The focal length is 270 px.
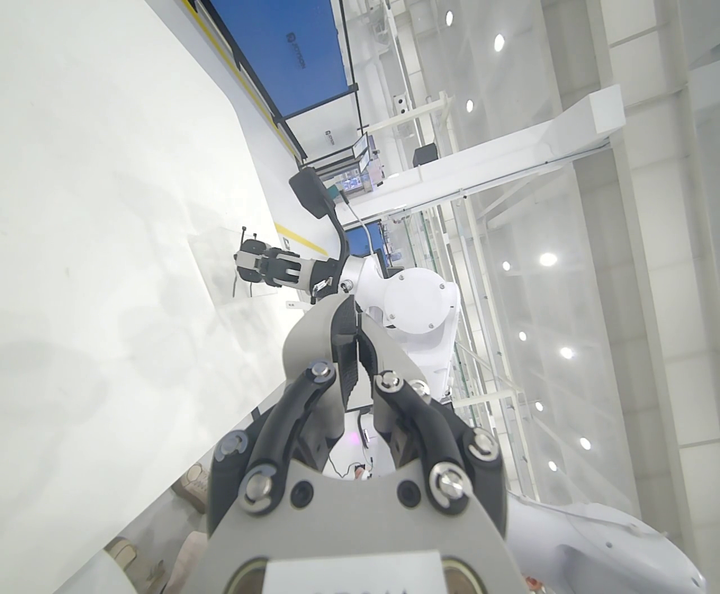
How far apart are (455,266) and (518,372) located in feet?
6.564

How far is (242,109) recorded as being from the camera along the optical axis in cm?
193.2

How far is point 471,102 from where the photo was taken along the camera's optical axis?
11.212 feet

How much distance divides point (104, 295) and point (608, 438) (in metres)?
4.258

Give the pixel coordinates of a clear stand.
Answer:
(209, 265)

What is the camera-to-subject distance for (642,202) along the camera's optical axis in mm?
1955

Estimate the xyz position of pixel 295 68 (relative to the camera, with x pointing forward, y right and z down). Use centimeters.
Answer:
(213.4, -50.0, -209.3)

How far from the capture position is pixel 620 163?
203.2 cm

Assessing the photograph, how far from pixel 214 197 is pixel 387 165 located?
4457 millimetres

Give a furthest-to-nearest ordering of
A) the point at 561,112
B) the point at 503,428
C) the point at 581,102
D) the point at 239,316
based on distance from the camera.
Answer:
the point at 503,428
the point at 561,112
the point at 581,102
the point at 239,316

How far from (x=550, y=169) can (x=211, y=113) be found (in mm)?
3322

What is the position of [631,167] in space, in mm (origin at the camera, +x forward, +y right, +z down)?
(1959, 2248, -1188)

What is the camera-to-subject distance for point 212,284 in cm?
32.5

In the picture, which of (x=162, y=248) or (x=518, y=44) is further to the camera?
(x=518, y=44)

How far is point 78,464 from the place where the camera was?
0.150m

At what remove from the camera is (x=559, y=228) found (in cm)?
282.7

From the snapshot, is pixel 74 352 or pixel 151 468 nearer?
pixel 74 352

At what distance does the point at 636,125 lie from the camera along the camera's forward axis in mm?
1854
